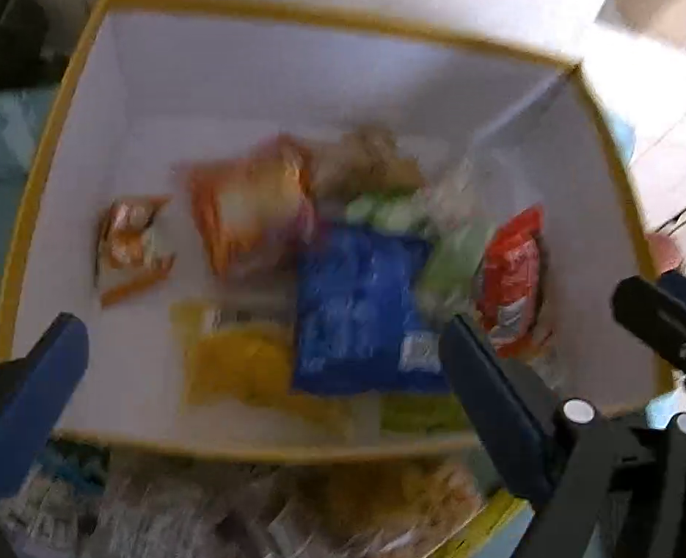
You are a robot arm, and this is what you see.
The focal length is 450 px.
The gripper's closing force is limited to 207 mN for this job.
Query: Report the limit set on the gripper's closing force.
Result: 207 mN
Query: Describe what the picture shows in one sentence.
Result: A gripper is held over an open white box with yellowish edges that contains several colourful packets.
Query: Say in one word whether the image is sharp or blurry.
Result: Blurry
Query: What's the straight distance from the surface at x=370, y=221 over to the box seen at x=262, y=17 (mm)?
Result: Around 143 mm, point to point.
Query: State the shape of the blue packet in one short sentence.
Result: The blue packet is roughly rectangular.
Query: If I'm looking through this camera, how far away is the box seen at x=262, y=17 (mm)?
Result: That's 220 mm.
